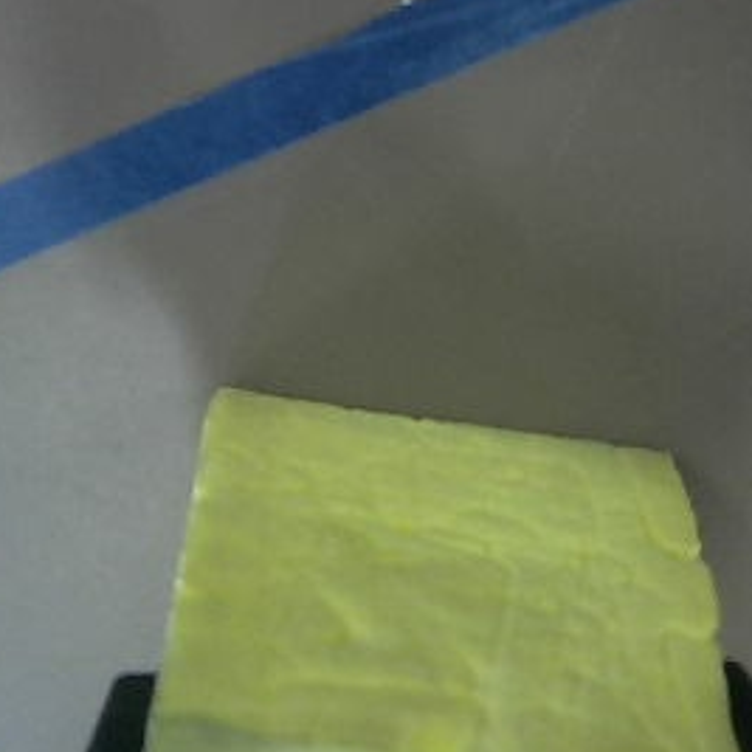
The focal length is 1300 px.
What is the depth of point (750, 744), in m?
0.132
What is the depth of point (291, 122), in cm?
15.6
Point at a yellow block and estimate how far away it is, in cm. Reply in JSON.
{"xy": [443, 702], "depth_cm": 12.7}
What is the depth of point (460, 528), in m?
0.152
